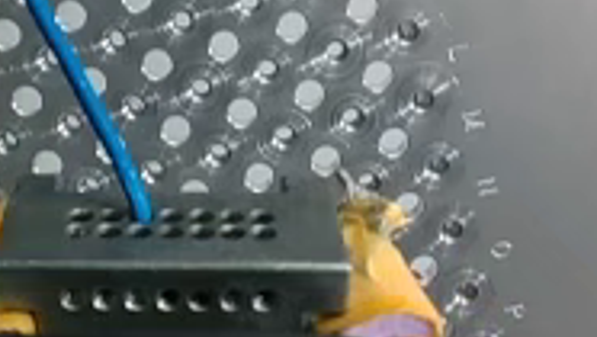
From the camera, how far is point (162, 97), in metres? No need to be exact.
Estimated at 0.30 metres.
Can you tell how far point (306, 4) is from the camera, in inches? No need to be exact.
Maybe 12 inches.
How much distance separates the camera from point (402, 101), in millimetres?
Roughly 311 millimetres.
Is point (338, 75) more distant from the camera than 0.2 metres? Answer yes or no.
yes
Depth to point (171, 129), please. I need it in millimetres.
Its depth is about 304 millimetres.
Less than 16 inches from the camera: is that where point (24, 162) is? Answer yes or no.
yes
